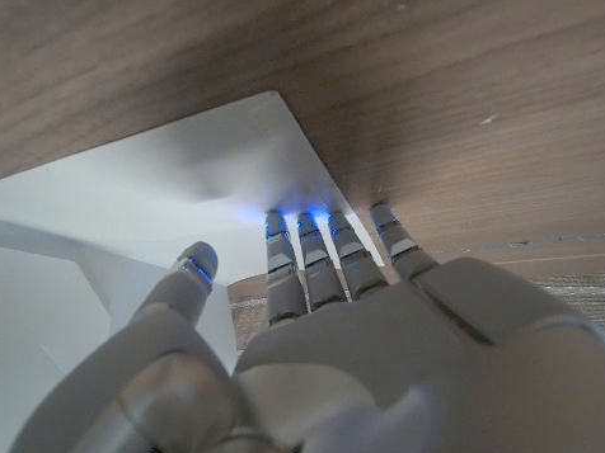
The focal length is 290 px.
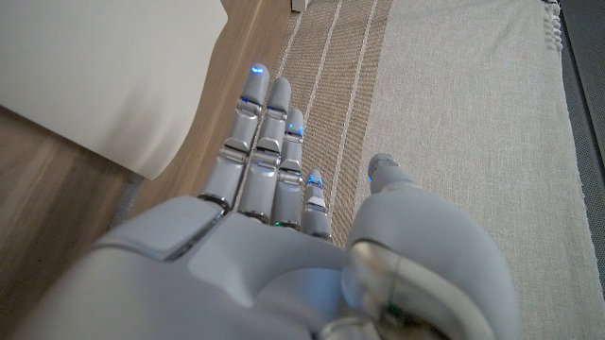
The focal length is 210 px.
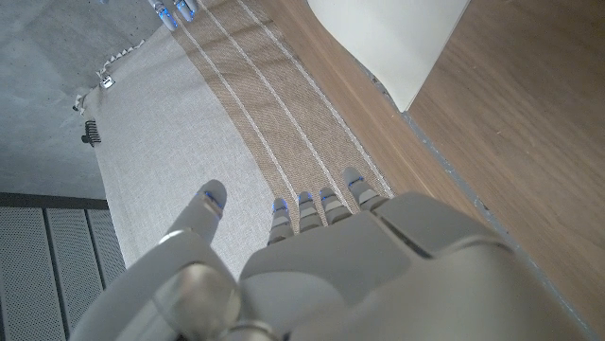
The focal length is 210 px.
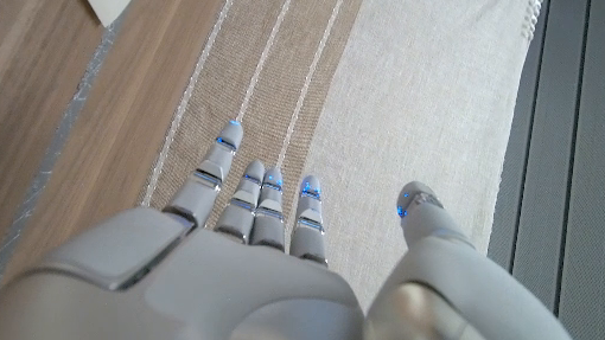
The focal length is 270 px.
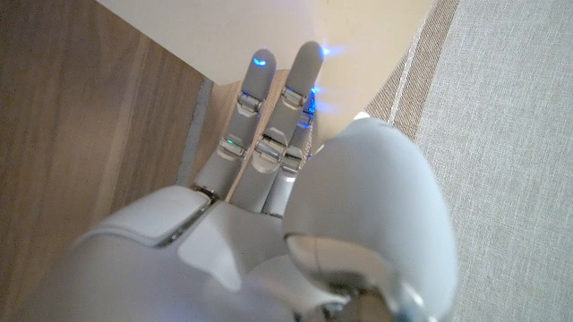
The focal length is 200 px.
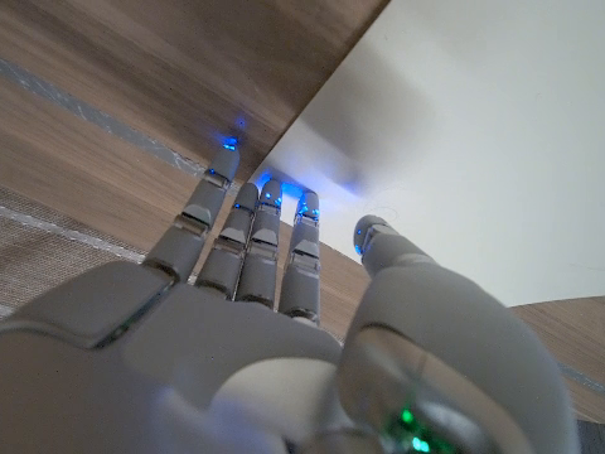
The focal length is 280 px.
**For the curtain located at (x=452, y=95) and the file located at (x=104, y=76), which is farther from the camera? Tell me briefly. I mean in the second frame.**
The curtain is the farther one.

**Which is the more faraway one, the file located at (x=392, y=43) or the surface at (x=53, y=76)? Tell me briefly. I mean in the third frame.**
The surface at (x=53, y=76), by depth.

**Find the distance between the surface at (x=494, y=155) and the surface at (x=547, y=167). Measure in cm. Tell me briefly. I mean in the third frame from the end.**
My estimate is 16.0 cm.

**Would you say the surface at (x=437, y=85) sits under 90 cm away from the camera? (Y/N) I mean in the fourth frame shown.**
Y.

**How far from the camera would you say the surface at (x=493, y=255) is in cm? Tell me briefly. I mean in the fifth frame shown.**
Approximately 35.5 cm.

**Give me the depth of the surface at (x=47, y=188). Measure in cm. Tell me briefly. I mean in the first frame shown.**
The surface at (x=47, y=188) sits about 15.6 cm away.

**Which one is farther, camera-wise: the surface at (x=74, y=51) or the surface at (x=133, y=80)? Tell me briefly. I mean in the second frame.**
I'd go with the surface at (x=133, y=80).

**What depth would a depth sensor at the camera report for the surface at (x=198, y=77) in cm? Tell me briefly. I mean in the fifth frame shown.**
Depth: 24.2 cm.

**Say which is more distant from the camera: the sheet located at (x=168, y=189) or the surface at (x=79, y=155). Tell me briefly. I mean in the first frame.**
It's the sheet located at (x=168, y=189).

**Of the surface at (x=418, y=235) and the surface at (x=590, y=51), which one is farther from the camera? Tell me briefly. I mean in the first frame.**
Farther: the surface at (x=418, y=235)

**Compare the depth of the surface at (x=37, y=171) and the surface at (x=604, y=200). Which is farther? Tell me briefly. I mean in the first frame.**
That's the surface at (x=604, y=200).

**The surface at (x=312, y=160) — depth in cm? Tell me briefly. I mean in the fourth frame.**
The surface at (x=312, y=160) sits about 59.0 cm away.

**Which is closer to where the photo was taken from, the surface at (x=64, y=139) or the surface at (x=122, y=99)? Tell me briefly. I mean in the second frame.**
The surface at (x=64, y=139), by the look of it.

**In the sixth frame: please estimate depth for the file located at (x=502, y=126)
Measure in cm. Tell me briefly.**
The file located at (x=502, y=126) sits about 12.3 cm away.

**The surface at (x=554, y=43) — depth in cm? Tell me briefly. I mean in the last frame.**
Roughly 9.7 cm.

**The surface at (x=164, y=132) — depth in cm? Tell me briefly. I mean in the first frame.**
11.6 cm from the camera.

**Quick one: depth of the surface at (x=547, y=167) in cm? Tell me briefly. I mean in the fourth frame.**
77.2 cm, roughly.

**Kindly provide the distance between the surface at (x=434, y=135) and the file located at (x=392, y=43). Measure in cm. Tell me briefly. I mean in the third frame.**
Estimated: 10.6 cm.

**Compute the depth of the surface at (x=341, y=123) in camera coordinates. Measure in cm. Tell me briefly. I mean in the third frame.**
The surface at (x=341, y=123) sits about 58.8 cm away.

